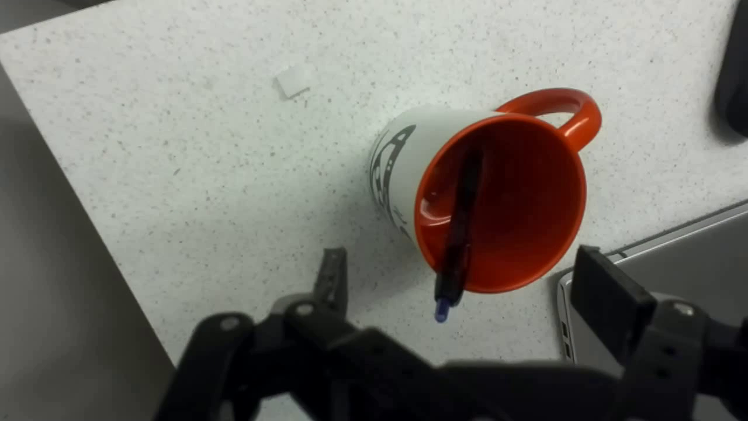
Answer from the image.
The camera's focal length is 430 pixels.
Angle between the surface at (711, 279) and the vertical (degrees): 88
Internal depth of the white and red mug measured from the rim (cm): 9.0
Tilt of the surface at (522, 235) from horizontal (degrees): 89
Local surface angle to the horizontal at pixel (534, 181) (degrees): 89
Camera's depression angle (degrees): 70
